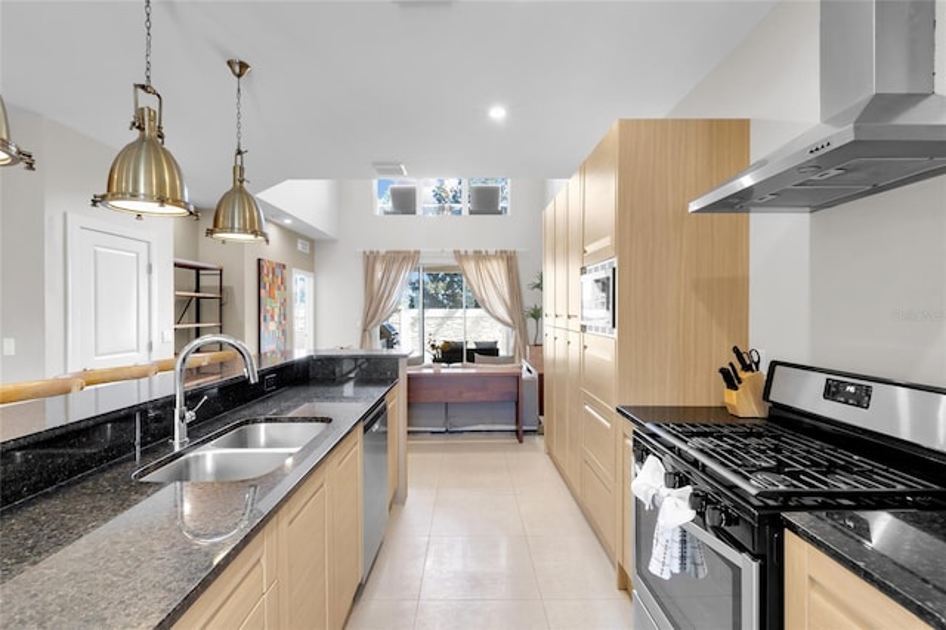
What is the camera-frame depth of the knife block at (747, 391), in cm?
186.8
